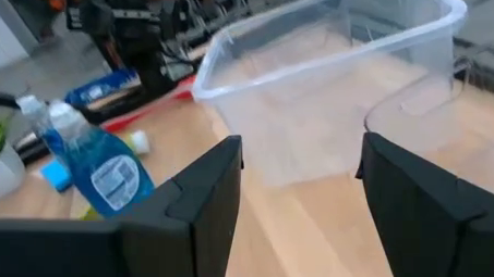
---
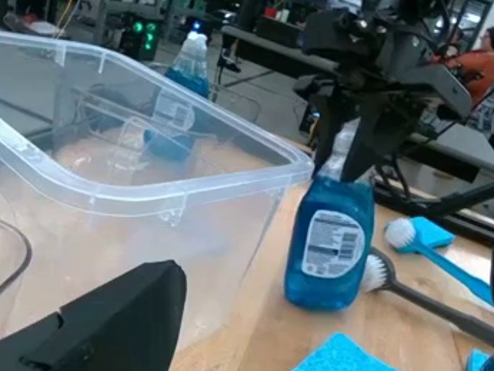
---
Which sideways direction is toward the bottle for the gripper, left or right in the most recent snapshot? right
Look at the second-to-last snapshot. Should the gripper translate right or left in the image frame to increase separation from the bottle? right
